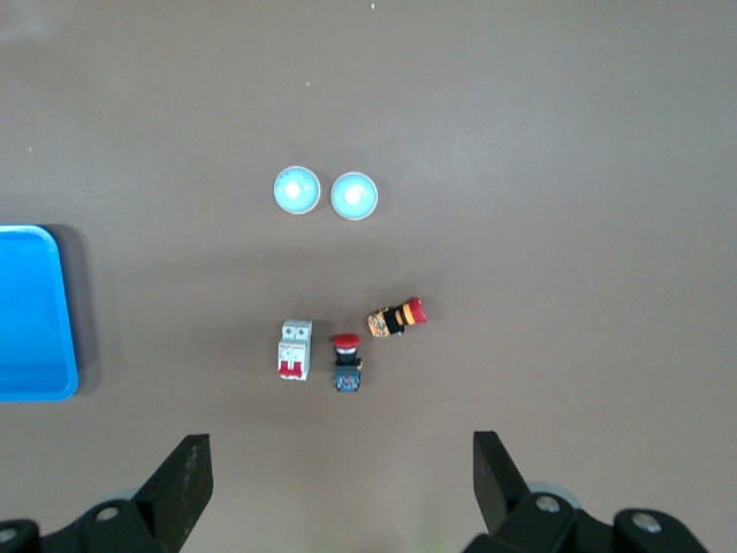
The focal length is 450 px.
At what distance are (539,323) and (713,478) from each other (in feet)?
1.205

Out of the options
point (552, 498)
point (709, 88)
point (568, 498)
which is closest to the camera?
point (552, 498)

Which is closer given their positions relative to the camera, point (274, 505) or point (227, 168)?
point (227, 168)

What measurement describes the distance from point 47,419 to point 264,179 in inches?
20.53

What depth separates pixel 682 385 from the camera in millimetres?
645

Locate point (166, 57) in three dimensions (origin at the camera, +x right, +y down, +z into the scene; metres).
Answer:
(-0.276, -0.298, 0.595)

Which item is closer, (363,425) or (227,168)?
(227,168)

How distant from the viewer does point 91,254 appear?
64.8cm

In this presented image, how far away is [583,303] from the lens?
630 millimetres

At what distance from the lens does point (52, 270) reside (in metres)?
0.620

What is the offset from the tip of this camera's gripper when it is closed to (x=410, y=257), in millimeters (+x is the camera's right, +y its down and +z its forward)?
(66, -89, 465)

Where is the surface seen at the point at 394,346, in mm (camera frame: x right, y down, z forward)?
(34, 99, 653)

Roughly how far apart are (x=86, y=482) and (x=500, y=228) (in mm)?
764

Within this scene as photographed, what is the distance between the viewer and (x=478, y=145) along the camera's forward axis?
0.597m

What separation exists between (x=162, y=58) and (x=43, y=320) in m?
0.426

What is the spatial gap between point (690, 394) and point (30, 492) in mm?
1048

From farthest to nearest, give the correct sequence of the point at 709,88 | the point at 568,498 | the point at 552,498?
the point at 568,498 > the point at 709,88 > the point at 552,498

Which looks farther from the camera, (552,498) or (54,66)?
(54,66)

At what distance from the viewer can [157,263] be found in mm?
646

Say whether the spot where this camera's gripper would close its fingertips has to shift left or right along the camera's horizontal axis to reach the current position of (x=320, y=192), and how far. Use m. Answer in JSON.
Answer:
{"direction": "left", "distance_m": 0.059}

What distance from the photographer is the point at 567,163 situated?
596 mm

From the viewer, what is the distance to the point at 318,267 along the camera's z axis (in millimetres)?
638

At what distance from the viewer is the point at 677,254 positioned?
0.611 m

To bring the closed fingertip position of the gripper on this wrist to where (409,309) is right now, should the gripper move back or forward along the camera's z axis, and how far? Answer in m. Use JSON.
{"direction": "forward", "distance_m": 0.450}

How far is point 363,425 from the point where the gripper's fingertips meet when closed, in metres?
0.541

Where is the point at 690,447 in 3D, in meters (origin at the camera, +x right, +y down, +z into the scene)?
(0.479, 0.254, 0.662)

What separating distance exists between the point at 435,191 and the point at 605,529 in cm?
54.0
